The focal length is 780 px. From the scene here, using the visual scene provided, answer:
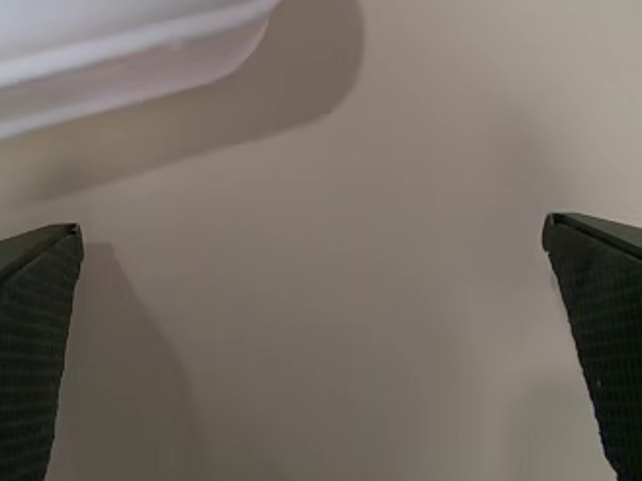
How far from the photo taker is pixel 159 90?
0.361 feet

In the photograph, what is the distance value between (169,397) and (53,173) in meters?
0.035

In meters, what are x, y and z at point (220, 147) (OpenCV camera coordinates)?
(-0.015, -0.014, 0.113)

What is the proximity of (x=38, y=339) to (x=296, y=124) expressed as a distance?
0.052m

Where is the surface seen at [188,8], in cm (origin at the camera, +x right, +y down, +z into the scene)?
(-1.6, -2.9, 9.3)

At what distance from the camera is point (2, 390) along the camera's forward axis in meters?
0.071

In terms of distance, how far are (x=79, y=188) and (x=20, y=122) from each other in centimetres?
1.2

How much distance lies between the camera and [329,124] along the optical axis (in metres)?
0.118

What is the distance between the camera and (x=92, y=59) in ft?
0.299

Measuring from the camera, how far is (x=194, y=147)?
112 mm

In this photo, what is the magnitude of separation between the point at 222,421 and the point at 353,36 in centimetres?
6.2

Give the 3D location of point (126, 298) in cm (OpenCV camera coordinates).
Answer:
(-2.7, 0.8, 10.5)

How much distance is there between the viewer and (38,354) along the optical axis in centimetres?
8.2

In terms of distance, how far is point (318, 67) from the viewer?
119 mm

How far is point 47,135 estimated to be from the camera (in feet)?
0.347

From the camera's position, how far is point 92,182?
0.106m

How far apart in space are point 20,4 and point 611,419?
0.271 feet

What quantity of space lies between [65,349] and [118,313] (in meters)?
0.013

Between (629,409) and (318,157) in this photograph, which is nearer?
(629,409)
